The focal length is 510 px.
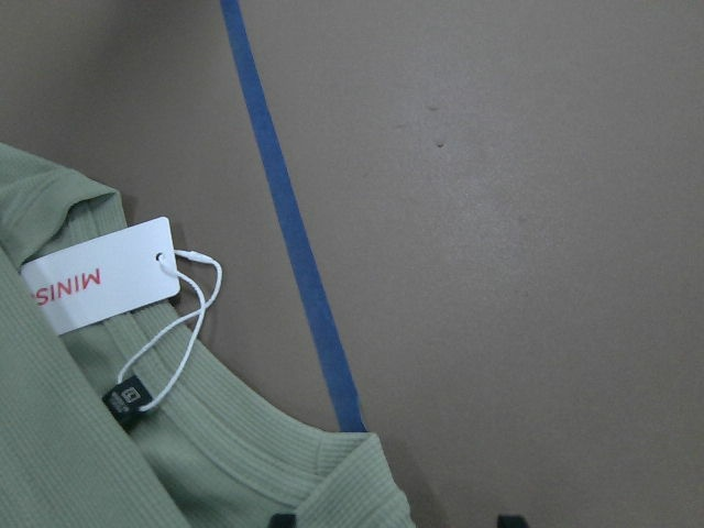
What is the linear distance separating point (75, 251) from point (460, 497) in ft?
0.614

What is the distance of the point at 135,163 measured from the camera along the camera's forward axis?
24.5cm

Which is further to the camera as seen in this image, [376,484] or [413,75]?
[413,75]

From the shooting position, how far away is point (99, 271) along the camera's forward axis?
219mm

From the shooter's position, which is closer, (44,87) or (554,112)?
(554,112)

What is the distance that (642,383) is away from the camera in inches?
6.84

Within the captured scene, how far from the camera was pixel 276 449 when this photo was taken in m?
0.178

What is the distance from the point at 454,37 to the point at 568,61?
0.180 feet

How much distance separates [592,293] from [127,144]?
0.725 ft

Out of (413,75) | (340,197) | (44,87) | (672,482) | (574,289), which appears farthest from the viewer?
(44,87)

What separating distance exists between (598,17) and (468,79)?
71mm

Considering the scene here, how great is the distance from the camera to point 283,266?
0.210 meters

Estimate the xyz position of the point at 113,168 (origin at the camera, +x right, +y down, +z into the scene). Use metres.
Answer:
(-0.116, -0.045, 0.246)

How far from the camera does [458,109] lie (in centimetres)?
23.3

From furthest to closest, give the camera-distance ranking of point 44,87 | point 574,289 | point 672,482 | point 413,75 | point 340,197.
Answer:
point 44,87, point 413,75, point 340,197, point 574,289, point 672,482

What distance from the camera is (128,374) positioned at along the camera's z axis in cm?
19.8

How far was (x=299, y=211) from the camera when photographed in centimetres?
22.1

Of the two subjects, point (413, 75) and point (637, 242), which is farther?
point (413, 75)

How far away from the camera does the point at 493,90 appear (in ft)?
0.770

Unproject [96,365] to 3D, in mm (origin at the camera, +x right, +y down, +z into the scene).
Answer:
(-102, 41, 202)

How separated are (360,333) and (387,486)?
0.054 meters

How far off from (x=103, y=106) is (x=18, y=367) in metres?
0.138

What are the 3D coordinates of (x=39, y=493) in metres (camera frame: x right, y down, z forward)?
(-0.112, 0.083, 0.181)
